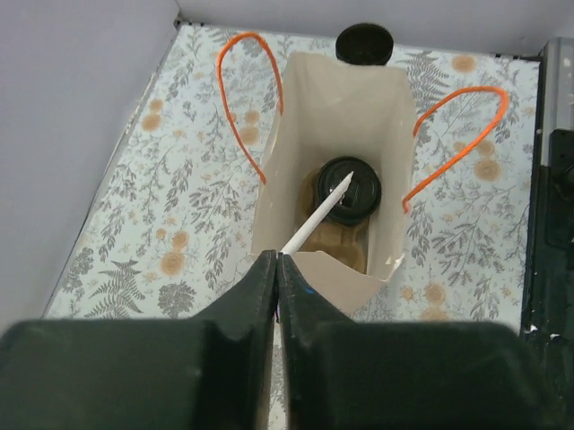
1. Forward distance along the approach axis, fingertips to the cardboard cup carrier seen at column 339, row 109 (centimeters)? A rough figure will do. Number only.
28
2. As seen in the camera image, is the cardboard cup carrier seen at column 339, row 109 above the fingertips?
yes
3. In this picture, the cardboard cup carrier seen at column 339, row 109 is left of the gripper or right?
right
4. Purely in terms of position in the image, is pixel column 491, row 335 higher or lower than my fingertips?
lower
